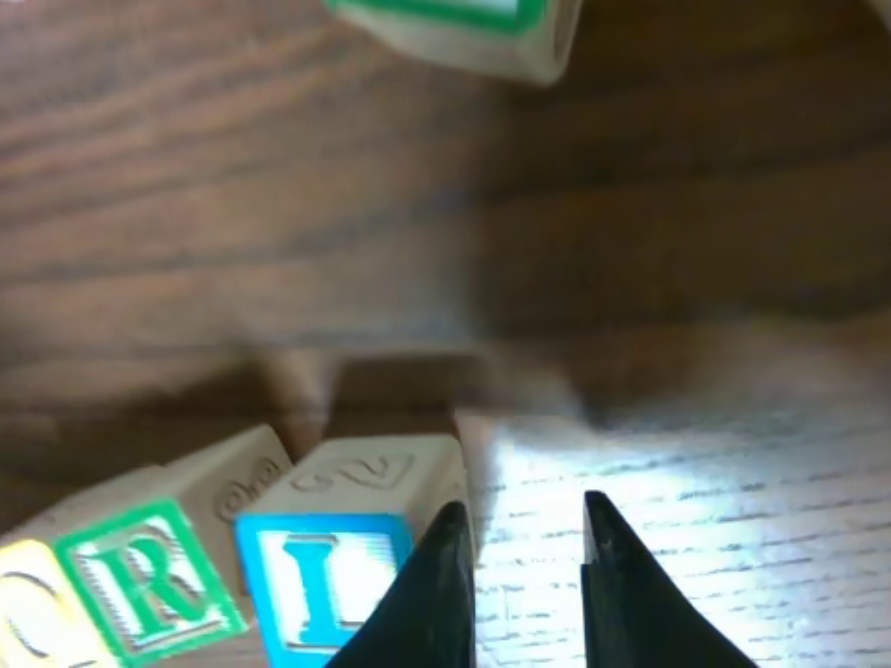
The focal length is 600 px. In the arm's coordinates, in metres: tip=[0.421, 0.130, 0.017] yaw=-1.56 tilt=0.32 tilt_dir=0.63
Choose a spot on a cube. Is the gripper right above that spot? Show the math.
Cube: at (331, 529)
Spot straight below the gripper: (531, 488)
Error right in the picture ≈ -0.025 m
Error up in the picture ≈ 0.005 m (as if seen from straight overhead; perspective puts the point's pixel below the landing spot)
Picture right, in the arm's axes = (cos(yaw), sin(yaw)) = (cos(-1.56), sin(-1.56)) = (0.011, -1.000)
Picture up, in the arm's axes = (-sin(yaw), cos(yaw)) = (1.000, 0.011)
Move = error right * picture right + error up * picture up = -0.025 * (0.011, -1.000) + 0.005 * (1.000, 0.011) = (0.005, 0.025) m
Goal = tip + move = (0.421, 0.130) + (0.005, 0.025) = (0.426, 0.155) m
Distance to move = sqrt(0.005^2 + 0.025^2) = 0.025 m
Lined up (within 0.02 m)? 0.025 >= 0.02, so no
